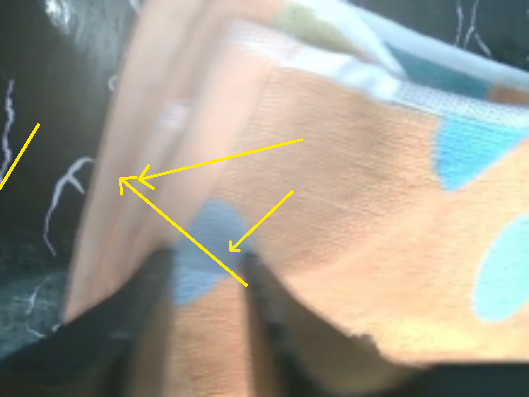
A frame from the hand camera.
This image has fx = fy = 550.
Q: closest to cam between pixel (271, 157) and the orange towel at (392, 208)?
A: pixel (271, 157)
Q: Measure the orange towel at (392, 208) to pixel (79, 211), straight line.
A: 8.5 centimeters
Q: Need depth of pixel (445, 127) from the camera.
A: 15.1 centimeters
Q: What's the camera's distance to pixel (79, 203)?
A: 13.6 centimeters
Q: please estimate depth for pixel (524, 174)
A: 18.6 centimeters
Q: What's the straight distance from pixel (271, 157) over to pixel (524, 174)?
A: 9.6 centimeters
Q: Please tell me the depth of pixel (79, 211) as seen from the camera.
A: 13.7 centimeters
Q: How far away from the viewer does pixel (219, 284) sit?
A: 14.5 centimeters
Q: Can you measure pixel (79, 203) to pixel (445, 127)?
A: 9.8 centimeters
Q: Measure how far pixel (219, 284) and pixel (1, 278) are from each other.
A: 5.6 centimeters
